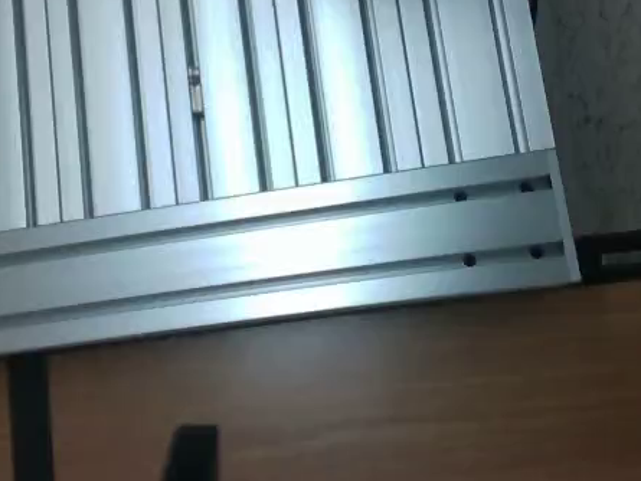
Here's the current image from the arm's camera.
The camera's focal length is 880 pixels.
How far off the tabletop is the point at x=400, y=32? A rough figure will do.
0.00 m

